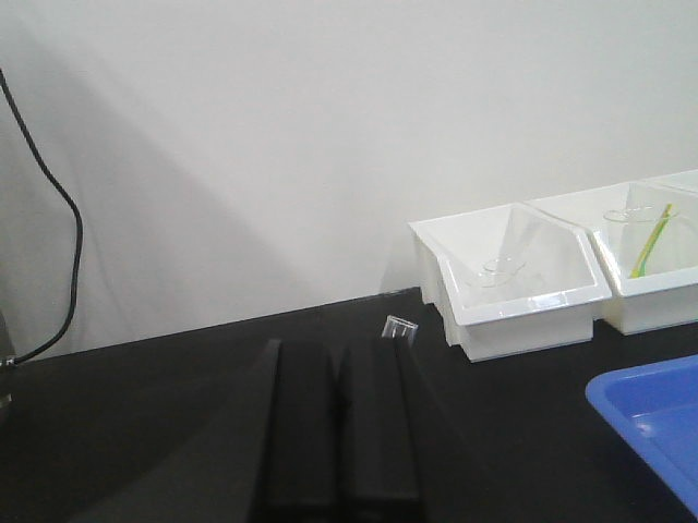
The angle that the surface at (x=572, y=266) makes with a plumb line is 14°.
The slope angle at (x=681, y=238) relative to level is 74°.
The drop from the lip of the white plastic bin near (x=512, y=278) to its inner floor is 98 mm.
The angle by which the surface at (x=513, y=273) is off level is 52°.
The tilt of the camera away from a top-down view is 74°.
